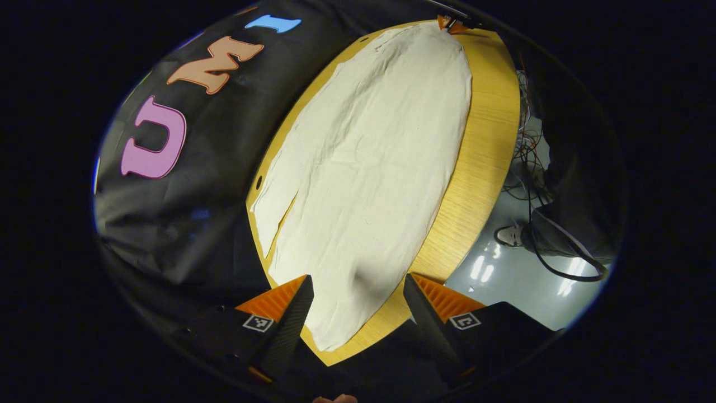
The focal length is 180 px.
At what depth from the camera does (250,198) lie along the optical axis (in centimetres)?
57.2

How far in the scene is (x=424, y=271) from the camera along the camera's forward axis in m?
0.138

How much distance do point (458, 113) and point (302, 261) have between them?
0.972 ft

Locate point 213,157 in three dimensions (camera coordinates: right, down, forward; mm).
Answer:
(-508, -194, 458)

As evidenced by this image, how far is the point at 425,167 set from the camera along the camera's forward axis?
15.6cm

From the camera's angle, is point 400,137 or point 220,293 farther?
point 220,293

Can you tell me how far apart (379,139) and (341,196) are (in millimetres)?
93

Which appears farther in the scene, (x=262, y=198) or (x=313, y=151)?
(x=262, y=198)

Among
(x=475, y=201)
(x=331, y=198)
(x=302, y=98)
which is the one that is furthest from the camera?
(x=302, y=98)

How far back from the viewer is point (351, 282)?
18.4cm

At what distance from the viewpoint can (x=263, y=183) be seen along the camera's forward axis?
0.491 m

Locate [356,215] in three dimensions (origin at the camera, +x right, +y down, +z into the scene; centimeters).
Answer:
(-0.2, 1.3, 20.0)

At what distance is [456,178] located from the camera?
13.6cm

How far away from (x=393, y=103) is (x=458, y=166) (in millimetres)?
138

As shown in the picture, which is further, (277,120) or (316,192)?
(277,120)

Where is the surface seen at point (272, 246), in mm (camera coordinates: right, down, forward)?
(-187, 101, 349)

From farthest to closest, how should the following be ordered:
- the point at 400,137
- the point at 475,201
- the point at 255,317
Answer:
the point at 400,137, the point at 475,201, the point at 255,317

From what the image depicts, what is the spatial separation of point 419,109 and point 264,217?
42.7 centimetres

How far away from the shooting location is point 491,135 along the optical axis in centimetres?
11.5

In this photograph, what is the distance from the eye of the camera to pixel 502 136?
0.107 m

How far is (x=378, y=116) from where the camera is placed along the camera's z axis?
212 mm

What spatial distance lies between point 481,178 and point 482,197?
0.018 m

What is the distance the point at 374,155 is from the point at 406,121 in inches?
2.40
